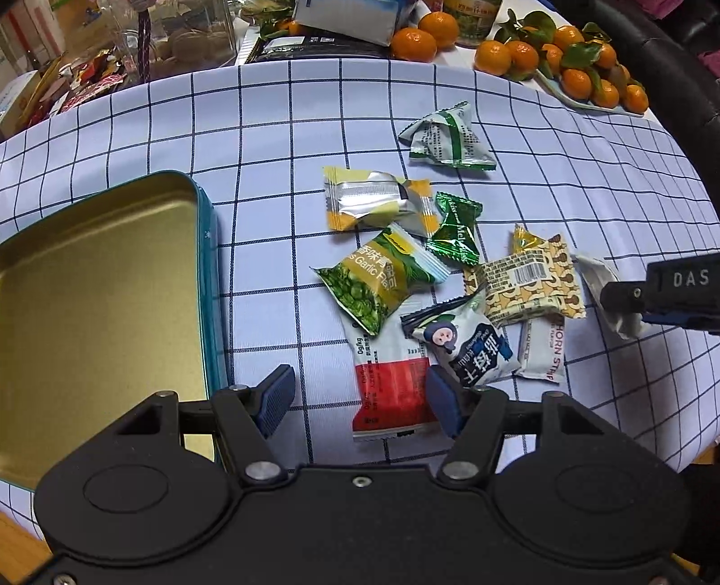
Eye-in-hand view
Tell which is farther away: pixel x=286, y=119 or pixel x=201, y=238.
Pixel x=286, y=119.
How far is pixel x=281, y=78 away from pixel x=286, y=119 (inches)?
~1.4 inches.
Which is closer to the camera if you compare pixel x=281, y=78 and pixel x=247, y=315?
Pixel x=247, y=315.
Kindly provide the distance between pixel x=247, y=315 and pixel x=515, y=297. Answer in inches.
~6.3 inches.
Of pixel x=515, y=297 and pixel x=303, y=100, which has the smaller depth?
Pixel x=515, y=297.
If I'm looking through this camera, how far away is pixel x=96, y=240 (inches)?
~8.0 inches.
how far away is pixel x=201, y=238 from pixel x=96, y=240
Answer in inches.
~5.1 inches.
